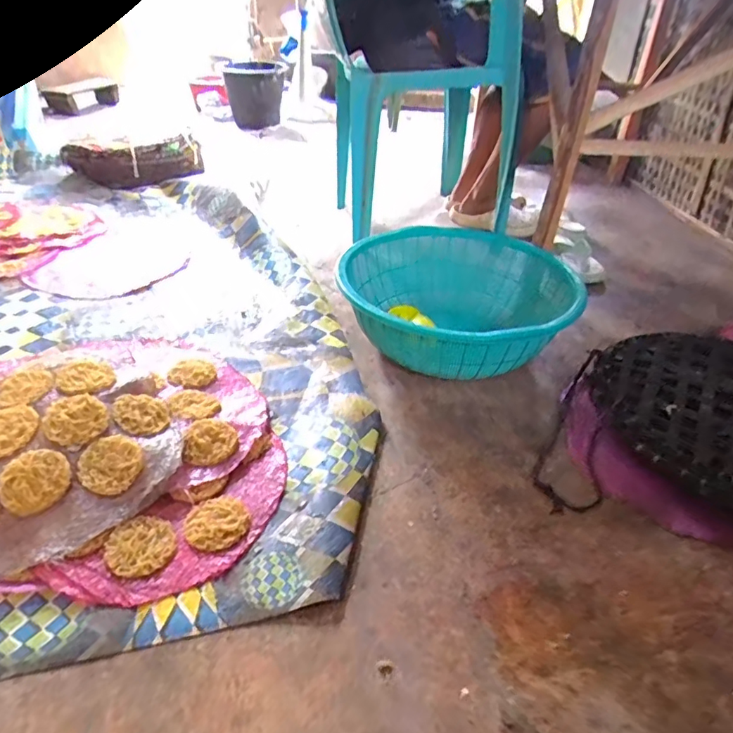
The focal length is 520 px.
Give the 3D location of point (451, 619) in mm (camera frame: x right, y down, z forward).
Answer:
(91, 271, 562)

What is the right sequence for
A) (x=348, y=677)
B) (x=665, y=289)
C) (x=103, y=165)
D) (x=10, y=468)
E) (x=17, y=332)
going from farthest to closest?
(x=103, y=165), (x=665, y=289), (x=17, y=332), (x=10, y=468), (x=348, y=677)

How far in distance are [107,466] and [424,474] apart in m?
0.408

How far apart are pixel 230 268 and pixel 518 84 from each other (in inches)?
29.34

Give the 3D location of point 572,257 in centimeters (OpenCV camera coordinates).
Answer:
(49.2, -25.9, 125.0)

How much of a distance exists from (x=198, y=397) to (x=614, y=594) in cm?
61.4

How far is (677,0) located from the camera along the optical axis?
52.88 inches

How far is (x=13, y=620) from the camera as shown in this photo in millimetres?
539

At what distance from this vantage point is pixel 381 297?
105.3 centimetres

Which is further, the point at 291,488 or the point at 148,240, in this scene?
the point at 148,240

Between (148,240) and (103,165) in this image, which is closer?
(148,240)

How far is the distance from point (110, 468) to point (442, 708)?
0.461m

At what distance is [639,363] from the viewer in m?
0.854

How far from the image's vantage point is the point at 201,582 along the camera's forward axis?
0.581 meters

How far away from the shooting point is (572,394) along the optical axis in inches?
32.18

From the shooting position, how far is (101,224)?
140.1 cm

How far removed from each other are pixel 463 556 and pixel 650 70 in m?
1.593

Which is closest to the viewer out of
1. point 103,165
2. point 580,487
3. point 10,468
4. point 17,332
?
point 10,468

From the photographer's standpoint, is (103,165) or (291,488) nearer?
(291,488)

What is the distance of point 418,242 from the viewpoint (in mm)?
1086

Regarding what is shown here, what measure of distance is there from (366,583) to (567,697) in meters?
0.225

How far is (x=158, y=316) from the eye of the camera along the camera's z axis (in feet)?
3.393

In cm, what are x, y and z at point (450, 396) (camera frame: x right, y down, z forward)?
(14.3, 5.1, 89.3)
